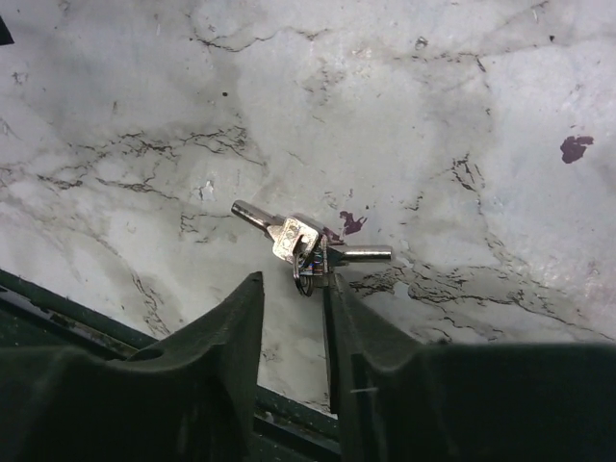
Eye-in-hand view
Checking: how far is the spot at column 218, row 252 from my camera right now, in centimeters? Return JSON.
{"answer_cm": 17.3}
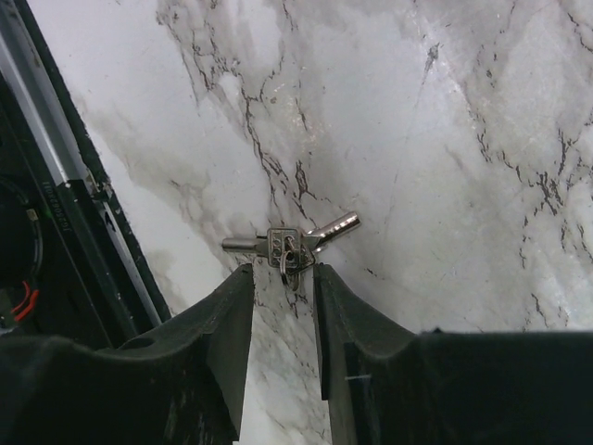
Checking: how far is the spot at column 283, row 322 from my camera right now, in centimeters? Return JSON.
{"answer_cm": 17.2}
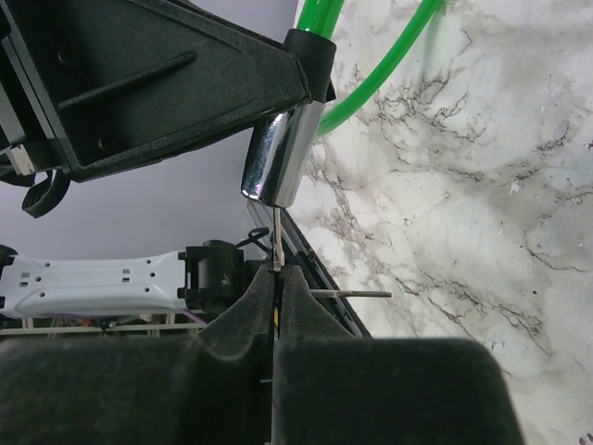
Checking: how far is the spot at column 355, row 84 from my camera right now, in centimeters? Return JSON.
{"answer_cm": 38.8}
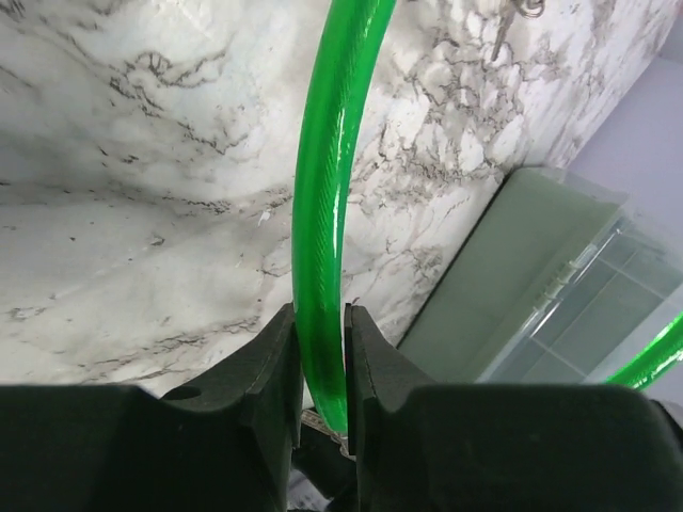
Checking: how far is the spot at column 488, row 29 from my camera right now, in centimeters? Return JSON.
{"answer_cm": 23.3}
